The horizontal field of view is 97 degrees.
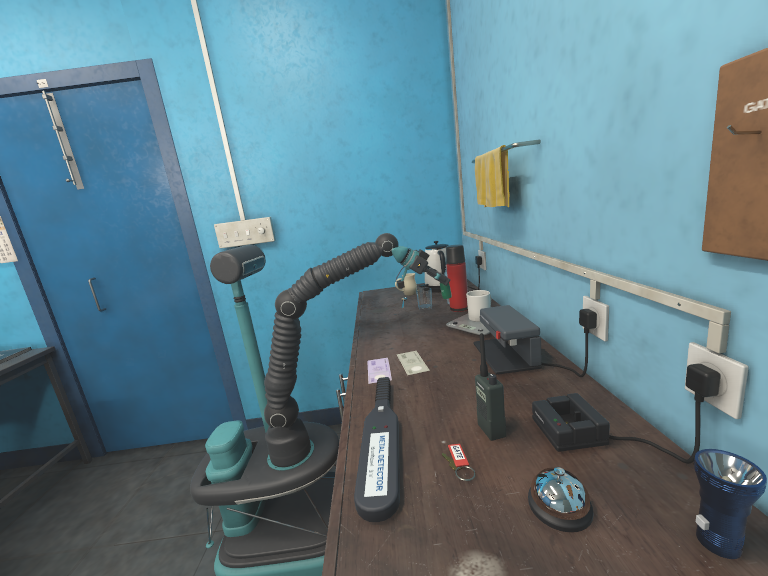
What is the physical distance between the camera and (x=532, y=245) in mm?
1062

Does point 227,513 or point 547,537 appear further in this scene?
point 227,513

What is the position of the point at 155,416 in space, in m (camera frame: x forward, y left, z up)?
(2.123, 1.416, -0.796)

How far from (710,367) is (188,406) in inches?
94.95

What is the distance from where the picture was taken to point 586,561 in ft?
1.416

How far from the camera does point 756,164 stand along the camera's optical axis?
40.9 cm

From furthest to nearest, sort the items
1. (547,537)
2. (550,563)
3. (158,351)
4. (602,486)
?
(158,351)
(602,486)
(547,537)
(550,563)

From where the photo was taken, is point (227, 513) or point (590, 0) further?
point (227, 513)

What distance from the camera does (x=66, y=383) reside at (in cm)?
202.9

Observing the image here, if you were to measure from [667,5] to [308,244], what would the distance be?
162.5 centimetres

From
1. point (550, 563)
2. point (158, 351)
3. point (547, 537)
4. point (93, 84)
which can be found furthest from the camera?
point (158, 351)

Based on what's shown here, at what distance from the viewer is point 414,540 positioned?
0.486m

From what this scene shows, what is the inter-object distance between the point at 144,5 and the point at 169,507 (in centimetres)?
240.2

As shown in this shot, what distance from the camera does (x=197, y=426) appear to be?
2.151 m

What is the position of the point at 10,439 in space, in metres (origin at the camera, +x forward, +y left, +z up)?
(2.112, 2.301, -0.933)

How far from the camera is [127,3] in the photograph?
159.3 centimetres

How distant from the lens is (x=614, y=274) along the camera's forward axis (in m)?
0.707

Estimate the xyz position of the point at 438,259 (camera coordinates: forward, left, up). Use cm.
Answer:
(166.7, -26.5, 13.9)

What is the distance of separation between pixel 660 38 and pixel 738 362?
497 millimetres

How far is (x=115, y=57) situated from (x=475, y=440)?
88.59 inches

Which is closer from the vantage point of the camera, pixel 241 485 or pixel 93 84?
pixel 241 485

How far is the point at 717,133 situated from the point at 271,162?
1.739m

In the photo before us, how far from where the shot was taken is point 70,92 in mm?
1682
